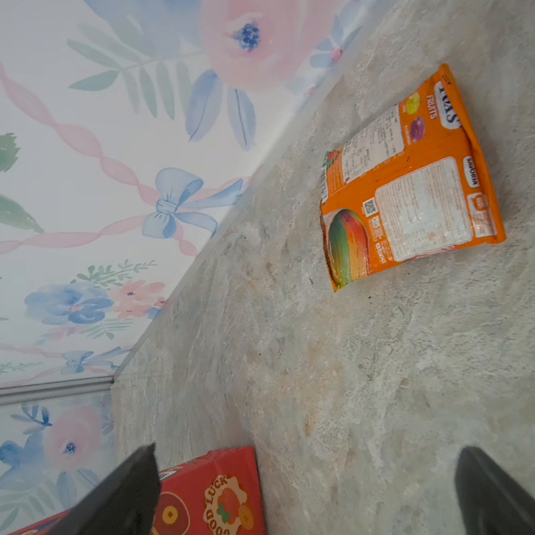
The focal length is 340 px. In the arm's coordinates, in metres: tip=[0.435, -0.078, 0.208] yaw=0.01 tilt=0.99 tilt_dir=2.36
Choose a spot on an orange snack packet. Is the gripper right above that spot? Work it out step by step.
Orange snack packet: at (410, 179)
Spot straight below the gripper: (516, 389)
Error right in the picture ≈ -0.045 m
Error up in the picture ≈ 0.141 m
Picture right, in the arm's axes = (cos(yaw), sin(yaw)) = (cos(0.01), sin(0.01)) = (1.000, 0.010)
Picture up, in the arm's axes = (-sin(yaw), cos(yaw)) = (-0.010, 1.000)
Move = error right × picture right + error up × picture up = -0.045 × (1.000, 0.010) + 0.141 × (-0.010, 1.000) = (-0.046, 0.141) m
Target = tip + move = (0.435, -0.078) + (-0.046, 0.141) = (0.389, 0.063) m
Length of the move = √((-0.046)² + 0.141²) = 0.148 m
Lined up (within 0.02 m)? 0.148 ≥ 0.02, so no
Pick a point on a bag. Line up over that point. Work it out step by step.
Bag: at (211, 510)
Spot straight below the gripper: (516, 389)
Error right in the picture ≈ -0.276 m
Error up in the picture ≈ -0.132 m
Picture right, in the arm's axes = (cos(yaw), sin(yaw)) = (cos(0.01), sin(0.01)) = (1.000, 0.010)
Picture up, in the arm's axes = (-sin(yaw), cos(yaw)) = (-0.010, 1.000)
Move = error right × picture right + error up × picture up = -0.276 × (1.000, 0.010) + (-0.132) × (-0.010, 1.000) = (-0.275, -0.135) m
Target = tip + move = (0.435, -0.078) + (-0.275, -0.135) = (0.160, -0.213) m
Length of the move = √((-0.275)² + (-0.135)²) = 0.306 m
Lined up before moving (within 0.02 m)? 0.306 ≥ 0.02, so no
